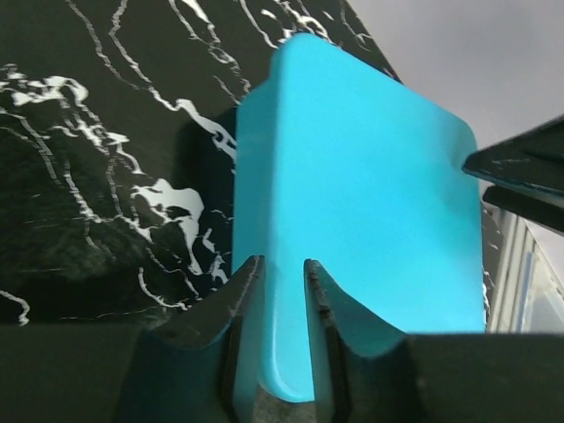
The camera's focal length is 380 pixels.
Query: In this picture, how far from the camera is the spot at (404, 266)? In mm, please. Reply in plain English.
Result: Close to 217 millimetres.
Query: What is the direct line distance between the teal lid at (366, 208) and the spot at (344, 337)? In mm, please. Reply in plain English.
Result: Just about 136 millimetres.
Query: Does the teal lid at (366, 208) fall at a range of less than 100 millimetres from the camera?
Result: no
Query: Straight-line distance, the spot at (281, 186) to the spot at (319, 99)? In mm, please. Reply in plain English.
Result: About 55 millimetres.
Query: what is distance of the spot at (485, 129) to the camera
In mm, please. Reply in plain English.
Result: 437 millimetres, roughly.
